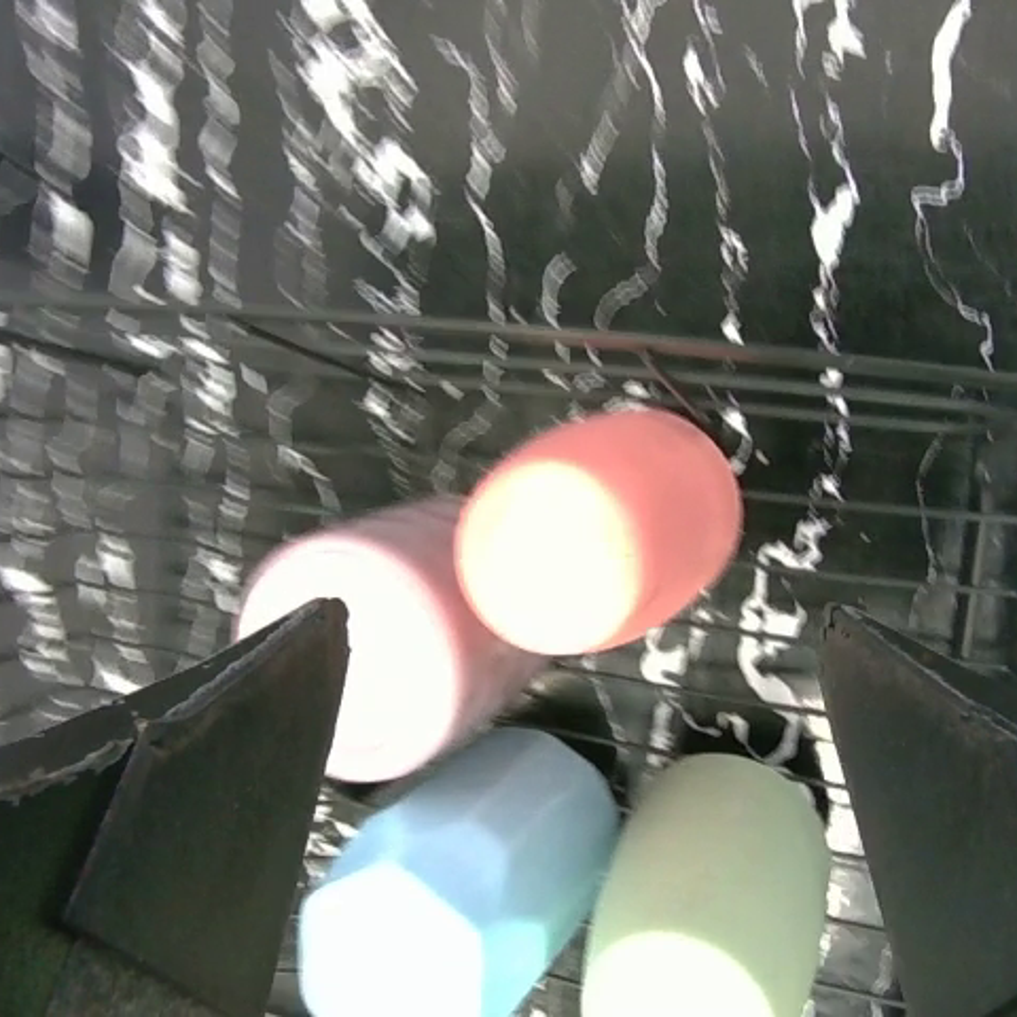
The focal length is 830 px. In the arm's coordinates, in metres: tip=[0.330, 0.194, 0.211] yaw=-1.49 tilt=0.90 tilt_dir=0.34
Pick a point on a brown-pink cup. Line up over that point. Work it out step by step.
Brown-pink cup: at (609, 520)
Spot straight below the gripper: (671, 585)
Gap right in the picture ~ -0.012 m
Gap up in the picture ~ 0.018 m
Picture right, in the arm's axes = (cos(yaw), sin(yaw)) = (cos(-1.49), sin(-1.49)) = (0.081, -0.997)
Picture up, in the arm's axes = (-sin(yaw), cos(yaw)) = (0.997, 0.081)
Move = gap right * picture right + gap up * picture up = -0.012 * (0.081, -0.997) + 0.018 * (0.997, 0.081) = (0.017, 0.013) m
New position = tip + move = (0.330, 0.194) + (0.017, 0.013) = (0.347, 0.207) m
Distance to move = sqrt(0.017**2 + 0.013**2) = 0.021 m
Lined up before moving (within 0.02 m)? 0.021 >= 0.02, so no
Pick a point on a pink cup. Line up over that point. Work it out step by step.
Pink cup: at (431, 672)
Spot straight below the gripper: (671, 585)
Gap right in the picture ~ -0.076 m
Gap up in the picture ~ -0.029 m
Picture right, in the arm's axes = (cos(yaw), sin(yaw)) = (cos(-1.49), sin(-1.49)) = (0.081, -0.997)
Picture up, in the arm's axes = (-sin(yaw), cos(yaw)) = (0.997, 0.081)
Move = gap right * picture right + gap up * picture up = -0.076 * (0.081, -0.997) + (-0.029) * (0.997, 0.081) = (-0.035, 0.073) m
New position = tip + move = (0.330, 0.194) + (-0.035, 0.073) = (0.295, 0.267) m
Distance to move = sqrt((-0.035)**2 + 0.073**2) = 0.081 m
Lined up before moving (within 0.02 m)? 0.081 >= 0.02, so no
